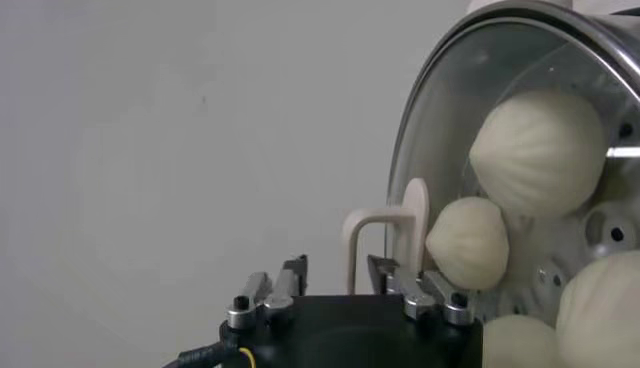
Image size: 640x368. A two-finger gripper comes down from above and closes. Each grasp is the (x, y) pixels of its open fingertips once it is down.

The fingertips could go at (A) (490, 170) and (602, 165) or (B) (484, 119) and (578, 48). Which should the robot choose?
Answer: A

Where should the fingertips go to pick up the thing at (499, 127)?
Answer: [[513, 223], [531, 84]]

